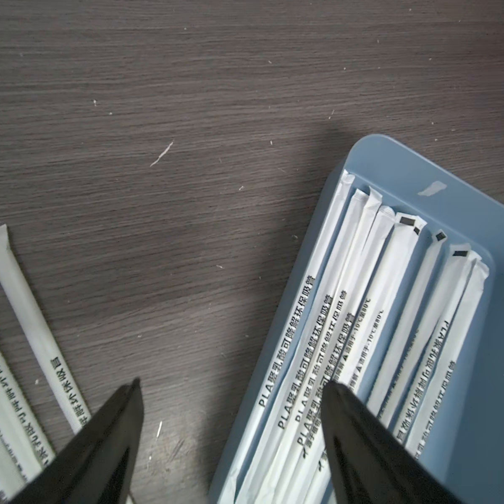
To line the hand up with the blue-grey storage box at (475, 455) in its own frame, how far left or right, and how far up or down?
right 18.1cm, down 13.1cm
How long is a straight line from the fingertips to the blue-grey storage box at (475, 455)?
22.9cm
